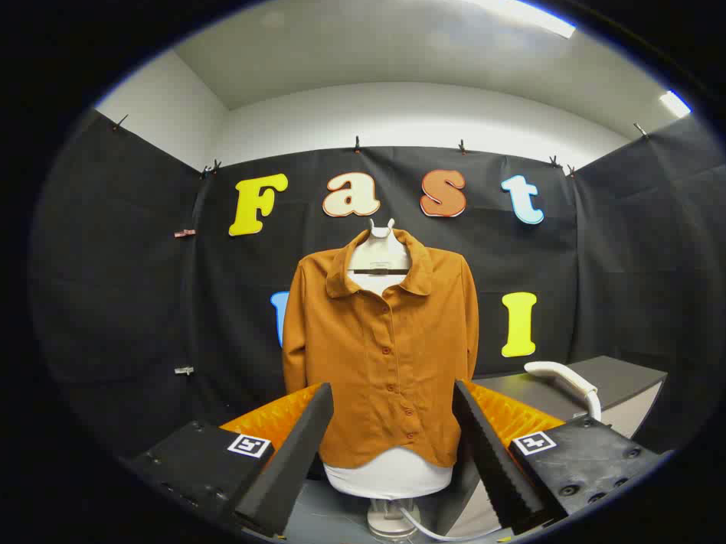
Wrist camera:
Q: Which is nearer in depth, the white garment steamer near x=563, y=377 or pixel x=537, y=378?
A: white garment steamer near x=563, y=377
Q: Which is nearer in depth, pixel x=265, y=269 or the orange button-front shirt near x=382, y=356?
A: orange button-front shirt near x=382, y=356
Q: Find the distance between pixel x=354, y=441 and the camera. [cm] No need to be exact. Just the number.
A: 43
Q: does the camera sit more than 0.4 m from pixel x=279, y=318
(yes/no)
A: yes
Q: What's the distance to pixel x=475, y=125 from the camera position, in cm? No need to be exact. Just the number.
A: 107
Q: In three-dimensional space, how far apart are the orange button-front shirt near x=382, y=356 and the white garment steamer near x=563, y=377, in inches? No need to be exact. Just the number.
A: 17
